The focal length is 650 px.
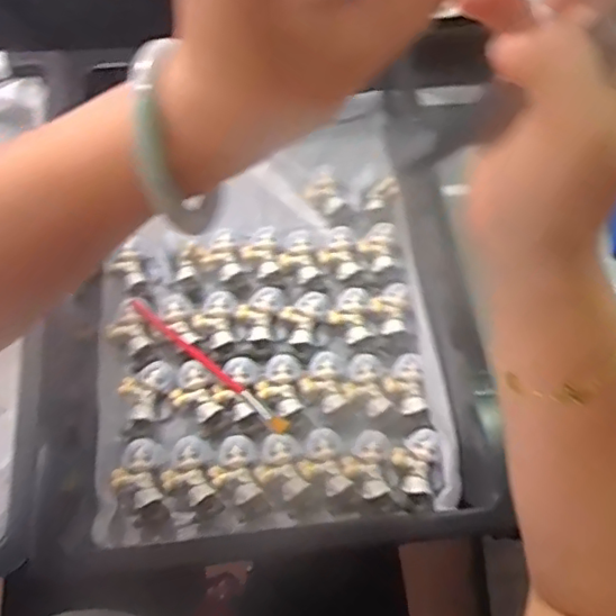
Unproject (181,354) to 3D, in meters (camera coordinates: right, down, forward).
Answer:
(-0.105, 0.039, 0.538)

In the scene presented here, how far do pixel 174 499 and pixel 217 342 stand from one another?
0.418 ft

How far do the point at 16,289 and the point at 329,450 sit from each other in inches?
11.19

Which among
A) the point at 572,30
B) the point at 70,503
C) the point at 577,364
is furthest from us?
the point at 70,503

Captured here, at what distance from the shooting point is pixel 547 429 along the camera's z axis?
0.27 meters

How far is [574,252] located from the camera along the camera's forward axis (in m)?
0.20

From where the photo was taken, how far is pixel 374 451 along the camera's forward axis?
0.49m

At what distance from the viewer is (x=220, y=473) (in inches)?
19.16

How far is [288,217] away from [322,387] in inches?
7.38

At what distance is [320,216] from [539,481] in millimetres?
383

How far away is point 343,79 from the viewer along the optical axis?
0.612ft

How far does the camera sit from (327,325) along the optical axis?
55.8cm

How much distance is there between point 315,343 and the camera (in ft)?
1.81

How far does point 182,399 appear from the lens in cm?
51.3

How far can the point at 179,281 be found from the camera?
22.28 inches

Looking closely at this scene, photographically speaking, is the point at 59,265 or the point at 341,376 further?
the point at 341,376

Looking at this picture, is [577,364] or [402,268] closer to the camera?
[577,364]

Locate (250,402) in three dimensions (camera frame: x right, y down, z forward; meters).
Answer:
(-0.045, 0.074, 0.508)

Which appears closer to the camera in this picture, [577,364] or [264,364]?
[577,364]

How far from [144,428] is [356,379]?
17.3 centimetres

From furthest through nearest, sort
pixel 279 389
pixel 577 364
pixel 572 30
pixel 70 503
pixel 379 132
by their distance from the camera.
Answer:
1. pixel 379 132
2. pixel 279 389
3. pixel 70 503
4. pixel 577 364
5. pixel 572 30

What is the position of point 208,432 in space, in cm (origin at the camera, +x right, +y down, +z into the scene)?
(-7.9, 9.8, 51.2)

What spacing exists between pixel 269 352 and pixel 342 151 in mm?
237
